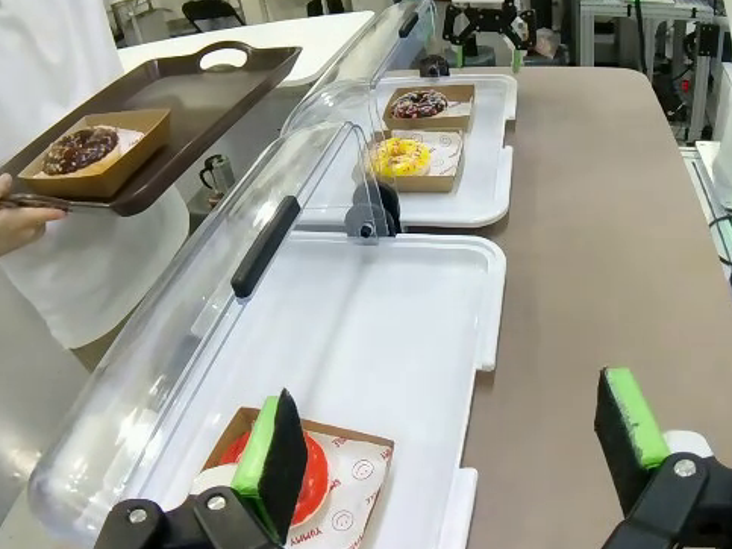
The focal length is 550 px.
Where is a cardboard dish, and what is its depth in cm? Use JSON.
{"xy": [455, 119], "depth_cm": 83.6}
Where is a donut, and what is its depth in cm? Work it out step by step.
Pixel: (425, 103)
Endpoints: (394, 106), (447, 102)
Span in pixels = √((447 - 394)² + (106 - 102)²) = 53 px
Real span ≈ 8.6 cm
Distance = focal length · real span / span in pixels = 550 · 8.6 / 53 = 89.2 cm
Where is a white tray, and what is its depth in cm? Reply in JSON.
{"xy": [378, 335], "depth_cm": 53.1}
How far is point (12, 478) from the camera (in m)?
1.36
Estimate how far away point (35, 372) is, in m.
1.74
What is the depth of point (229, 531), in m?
0.08
